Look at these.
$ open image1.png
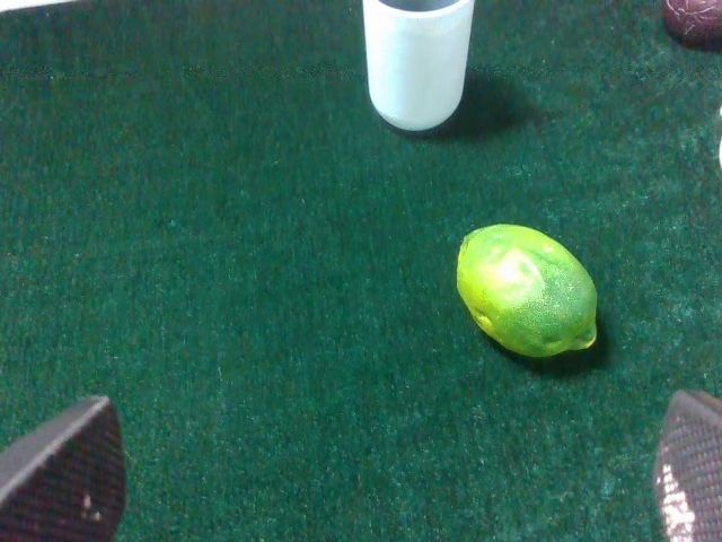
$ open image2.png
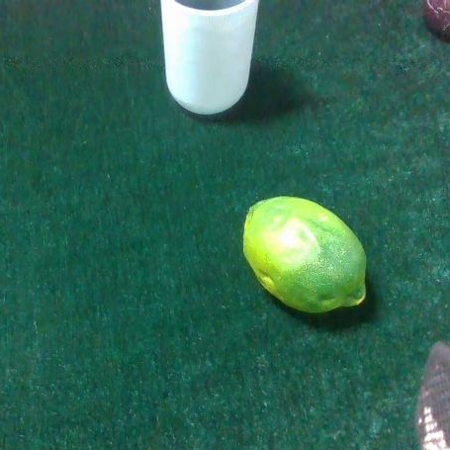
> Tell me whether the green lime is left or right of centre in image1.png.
Right.
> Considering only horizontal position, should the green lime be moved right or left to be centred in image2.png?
Left.
